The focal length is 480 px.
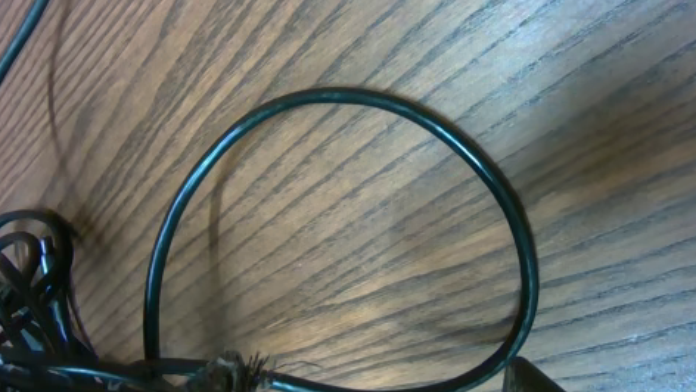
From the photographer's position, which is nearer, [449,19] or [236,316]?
[449,19]

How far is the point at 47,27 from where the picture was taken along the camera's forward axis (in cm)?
20.9

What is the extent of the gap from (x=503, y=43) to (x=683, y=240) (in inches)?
2.63

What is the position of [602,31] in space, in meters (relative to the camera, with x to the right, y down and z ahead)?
(0.061, -0.039, 0.110)

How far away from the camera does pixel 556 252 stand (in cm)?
12.7

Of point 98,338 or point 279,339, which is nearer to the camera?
point 279,339

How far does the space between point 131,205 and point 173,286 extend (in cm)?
3.9

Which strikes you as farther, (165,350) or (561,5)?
(165,350)

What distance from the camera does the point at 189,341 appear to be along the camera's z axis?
0.706 ft

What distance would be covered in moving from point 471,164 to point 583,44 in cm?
4.1

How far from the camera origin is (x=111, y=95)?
0.200m

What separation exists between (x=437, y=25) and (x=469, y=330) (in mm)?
91

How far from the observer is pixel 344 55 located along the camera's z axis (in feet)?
0.475

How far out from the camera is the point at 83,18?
197 millimetres

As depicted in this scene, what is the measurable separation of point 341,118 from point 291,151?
2.3cm

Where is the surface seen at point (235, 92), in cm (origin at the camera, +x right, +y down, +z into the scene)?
(-3.8, -3.6, 16.9)

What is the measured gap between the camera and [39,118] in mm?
228

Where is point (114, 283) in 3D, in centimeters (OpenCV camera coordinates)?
(-10.9, 4.1, 23.2)

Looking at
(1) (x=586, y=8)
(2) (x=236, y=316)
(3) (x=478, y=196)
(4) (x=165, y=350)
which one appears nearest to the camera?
(1) (x=586, y=8)

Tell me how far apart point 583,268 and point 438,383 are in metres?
0.062

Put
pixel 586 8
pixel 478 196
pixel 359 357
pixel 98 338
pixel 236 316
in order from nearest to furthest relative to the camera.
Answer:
pixel 586 8, pixel 478 196, pixel 359 357, pixel 236 316, pixel 98 338

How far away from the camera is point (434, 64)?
0.433ft

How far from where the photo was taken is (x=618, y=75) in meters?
0.110
